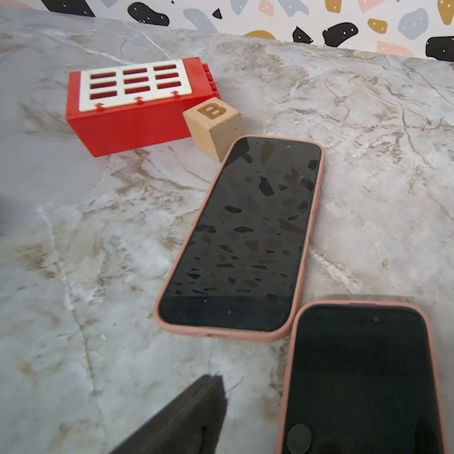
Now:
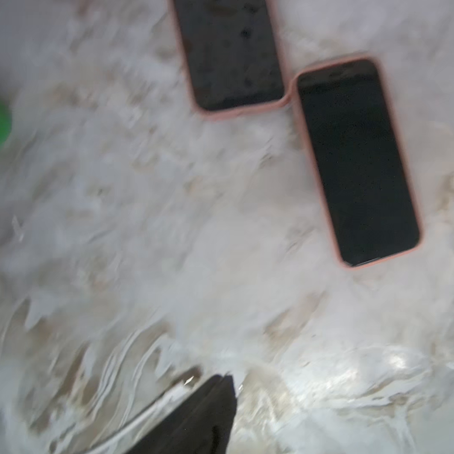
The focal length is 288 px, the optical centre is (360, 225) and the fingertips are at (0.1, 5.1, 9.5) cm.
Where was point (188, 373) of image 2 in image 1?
out of view
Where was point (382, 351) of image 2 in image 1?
out of view
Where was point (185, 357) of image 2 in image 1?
out of view
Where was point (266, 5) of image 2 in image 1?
[308, 222]
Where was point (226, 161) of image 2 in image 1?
[149, 404]
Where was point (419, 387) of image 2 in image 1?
out of view
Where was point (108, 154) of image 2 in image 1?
[4, 340]
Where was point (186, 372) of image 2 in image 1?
out of view
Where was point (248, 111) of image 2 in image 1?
[223, 335]
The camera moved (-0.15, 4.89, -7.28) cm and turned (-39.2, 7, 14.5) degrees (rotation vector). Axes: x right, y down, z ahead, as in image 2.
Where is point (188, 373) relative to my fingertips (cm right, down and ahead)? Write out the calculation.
Match in image 1: out of view, so can't triangulate
Estimated depth ≈ 21.7 cm
Right of the camera ≈ -13.1 cm
Down from the camera ≈ 10.5 cm
Offset = (right, down, depth) - fingertips = (-13.1, 10.5, 21.7) - (0.1, 5.1, 9.5) = (-13.2, 5.4, 12.2) cm
Would closing now pinch that exact spot? no
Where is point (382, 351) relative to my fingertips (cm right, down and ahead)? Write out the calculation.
Match in image 1: out of view, so can't triangulate
Estimated depth ≈ 23.7 cm
Right of the camera ≈ 1.8 cm
Down from the camera ≈ 9.7 cm
Offset = (right, down, depth) - fingertips = (1.8, 9.7, 23.7) - (0.1, 5.1, 9.5) = (1.7, 4.6, 14.2) cm
Would closing now pinch that exact spot? no
